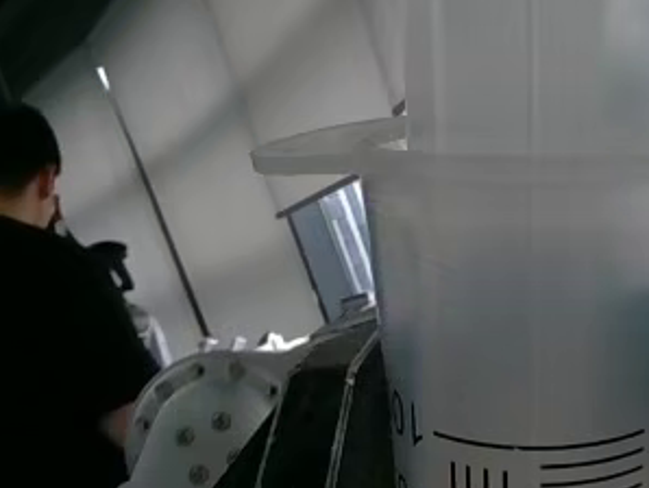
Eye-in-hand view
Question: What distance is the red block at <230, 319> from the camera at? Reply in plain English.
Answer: I'd need a view that shows the red block, and this one doesn't.

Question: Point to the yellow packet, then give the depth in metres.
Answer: The camera can't see the yellow packet from here.

